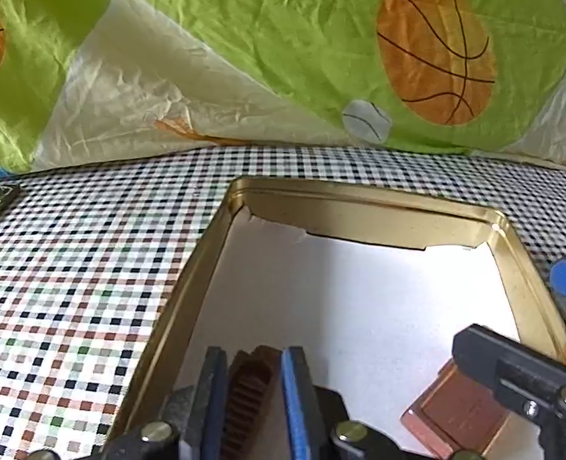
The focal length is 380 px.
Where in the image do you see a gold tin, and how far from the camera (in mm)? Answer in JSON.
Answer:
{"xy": [363, 196], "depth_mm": 263}

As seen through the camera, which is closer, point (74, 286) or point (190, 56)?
point (74, 286)

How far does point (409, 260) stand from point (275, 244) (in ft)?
0.321

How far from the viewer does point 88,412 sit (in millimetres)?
159

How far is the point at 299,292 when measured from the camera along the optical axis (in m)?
0.232

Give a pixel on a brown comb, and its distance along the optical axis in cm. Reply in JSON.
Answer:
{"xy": [245, 392], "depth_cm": 15.8}

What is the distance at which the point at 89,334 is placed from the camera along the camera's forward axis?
0.664ft

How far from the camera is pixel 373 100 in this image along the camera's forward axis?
0.385 metres

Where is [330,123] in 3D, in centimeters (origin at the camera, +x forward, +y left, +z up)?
(41.3, -5.3, 11.9)

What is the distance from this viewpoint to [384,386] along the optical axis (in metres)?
0.179

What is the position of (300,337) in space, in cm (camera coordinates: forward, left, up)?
(20.4, -1.0, -5.9)

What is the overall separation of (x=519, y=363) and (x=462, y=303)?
15.1 cm

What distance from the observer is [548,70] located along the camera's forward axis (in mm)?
363

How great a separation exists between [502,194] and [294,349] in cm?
37.1

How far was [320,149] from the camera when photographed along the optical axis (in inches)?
17.17

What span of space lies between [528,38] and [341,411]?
465 millimetres

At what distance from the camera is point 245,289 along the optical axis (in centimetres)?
22.7

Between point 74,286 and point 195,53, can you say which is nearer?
point 74,286
